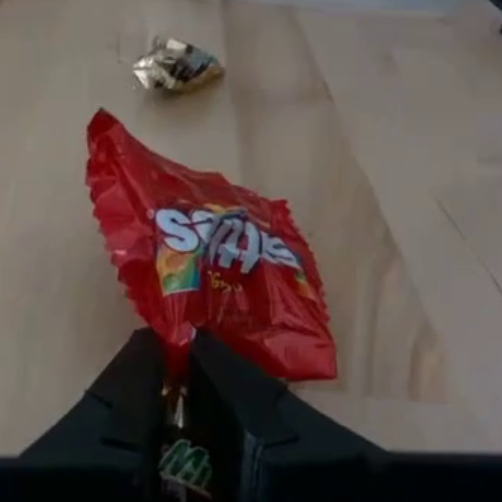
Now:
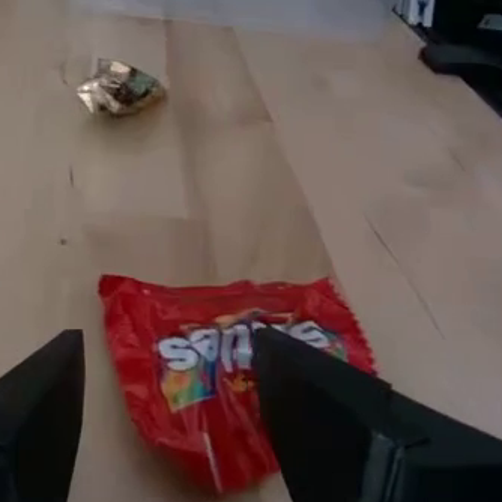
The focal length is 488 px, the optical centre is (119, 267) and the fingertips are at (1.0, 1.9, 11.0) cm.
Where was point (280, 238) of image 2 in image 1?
[339, 213]
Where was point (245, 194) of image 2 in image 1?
[303, 170]
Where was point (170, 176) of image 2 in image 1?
[225, 152]
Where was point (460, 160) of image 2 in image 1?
out of view
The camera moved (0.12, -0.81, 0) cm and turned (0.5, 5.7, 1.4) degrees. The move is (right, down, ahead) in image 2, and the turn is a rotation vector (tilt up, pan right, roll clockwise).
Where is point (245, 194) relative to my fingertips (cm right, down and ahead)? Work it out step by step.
Match in image 1: (303, 170)
Lens distortion: small
Without the rotation = (303, 170) rotated by (-0.5, -5.7, -1.4) degrees = (247, 174)
Shift in y = 174 − 194 = -20 px
Pixels from centre = 174 − 267 = -93 px
Depth = (focal length × move down − pixels from centre × move ahead) / shift = (488 × (-0.81) − (-93) × 0) / (-20) = (-395.28 − 0) / (-20) = -395.28 / (-20) = 19.8 cm
Right of the camera = (x − centre x) × depth / focal length = (245 − 119) × 19.8 / 488 = 5.1 cm
Down from the camera = (y − centre y) × depth / focal length = (194 − 267) × 19.8 / 488 = -3.0 cm
From the fingertips = (right, down, depth) − fingertips = (5.1, -3.0, 19.8) − (1.0, 1.9, 11.0) = (4.1, -4.9, 8.8) cm
Between the fingers? no
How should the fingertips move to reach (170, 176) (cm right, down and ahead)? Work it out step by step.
Match in image 1: (225, 152)
Lens distortion: small
Without the rotation = (225, 152) rotated by (-0.5, -5.7, -1.4) degrees = (172, 156)
Shift in y = 156 − 176 = -20 px
Pixels from centre = 156 − 267 = -111 px
Depth = (focal length × move down − pixels from centre × move ahead) / shift = (488 × (-0.81) − (-111) × 0) / (-20) = (-395.28 − 0) / (-20) = -395.28 / (-20) = 19.8 cm
Right of the camera = (x − centre x) × depth / focal length = (170 − 119) × 19.8 / 488 = 2.1 cm
Down from the camera = (y − centre y) × depth / focal length = (176 − 267) × 19.8 / 488 = -3.7 cm
From the fingertips = (right, down, depth) − fingertips = (2.1, -3.7, 19.8) − (1.0, 1.9, 11.0) = (1.1, -5.6, 8.8) cm
Between the fingers? no
